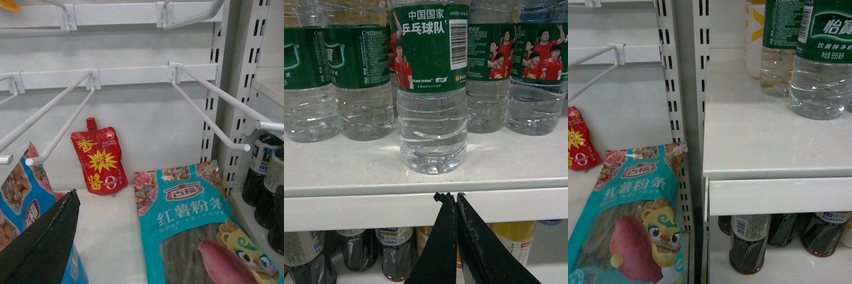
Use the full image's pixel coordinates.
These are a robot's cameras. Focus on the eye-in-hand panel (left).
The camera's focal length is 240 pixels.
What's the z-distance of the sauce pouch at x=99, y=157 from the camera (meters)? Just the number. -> 0.508
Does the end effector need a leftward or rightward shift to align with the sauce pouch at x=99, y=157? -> left
